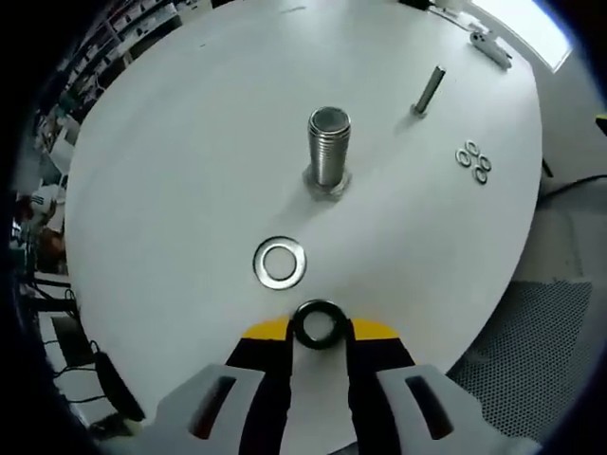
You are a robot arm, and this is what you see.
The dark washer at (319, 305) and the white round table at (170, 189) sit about 166 millimetres from each other.
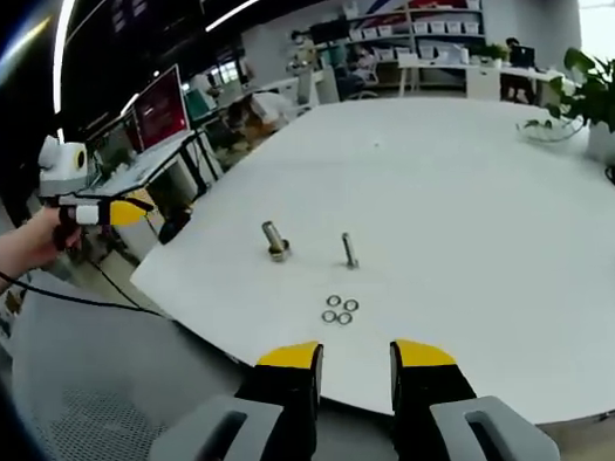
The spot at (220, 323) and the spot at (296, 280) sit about 135 millimetres from each other.
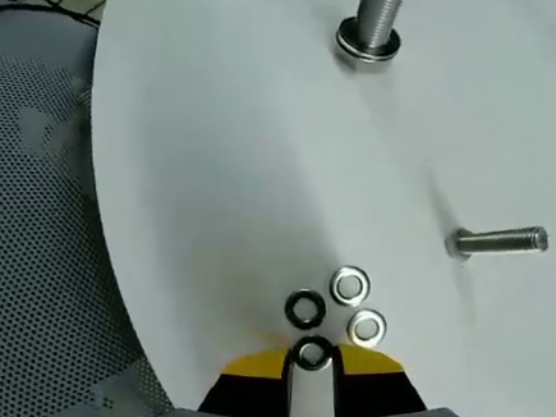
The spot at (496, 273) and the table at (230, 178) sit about 157 millimetres from each other.
